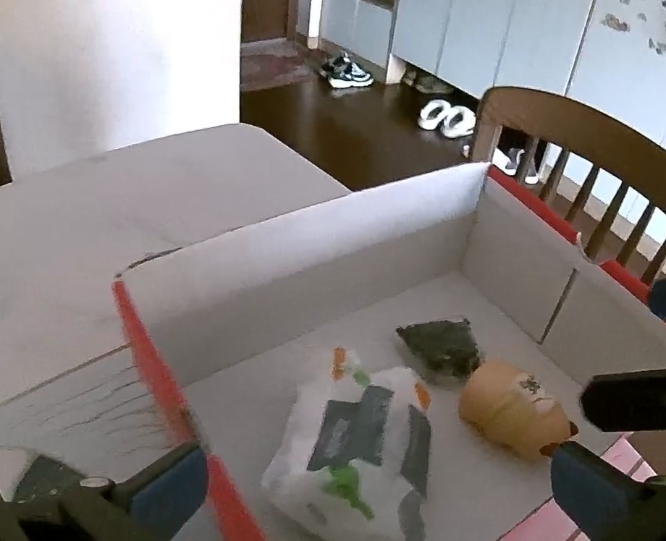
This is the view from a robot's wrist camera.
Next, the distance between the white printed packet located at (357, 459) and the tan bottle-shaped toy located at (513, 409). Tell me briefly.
Around 11.0 cm, point to point.

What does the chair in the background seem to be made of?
The chair seems to be made of brown wood.

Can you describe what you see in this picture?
An open box with red edges holds a white printed packet, a small dark green item and a tan rounded object, with a pale table, a wooden chair, cabinets and shoes on the floor behind it.

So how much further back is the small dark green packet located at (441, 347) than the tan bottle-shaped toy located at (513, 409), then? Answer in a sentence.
The small dark green packet located at (441, 347) is 5.6 cm farther back.

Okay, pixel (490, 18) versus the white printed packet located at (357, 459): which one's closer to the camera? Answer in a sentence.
That would be the white printed packet located at (357, 459).

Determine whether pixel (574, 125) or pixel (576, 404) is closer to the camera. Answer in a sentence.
It's pixel (576, 404).

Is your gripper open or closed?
It looks open.

